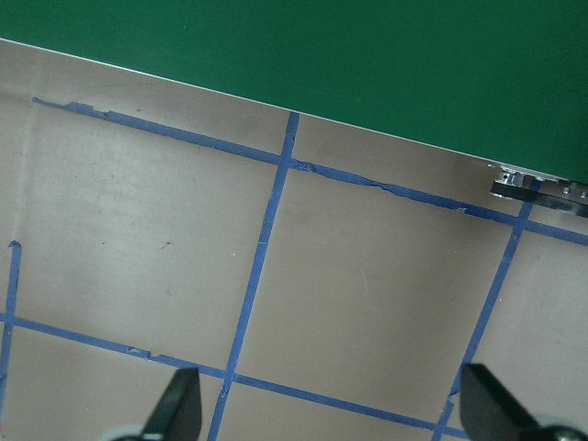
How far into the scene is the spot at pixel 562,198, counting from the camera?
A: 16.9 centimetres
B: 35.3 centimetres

B

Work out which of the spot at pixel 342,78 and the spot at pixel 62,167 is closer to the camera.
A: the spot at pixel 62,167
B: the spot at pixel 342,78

B

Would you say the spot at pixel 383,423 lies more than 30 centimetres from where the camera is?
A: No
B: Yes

B

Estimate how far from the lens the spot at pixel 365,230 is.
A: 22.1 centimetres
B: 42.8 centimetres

B

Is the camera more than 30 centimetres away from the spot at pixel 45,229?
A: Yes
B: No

A

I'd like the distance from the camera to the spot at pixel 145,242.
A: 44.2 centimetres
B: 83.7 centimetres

A

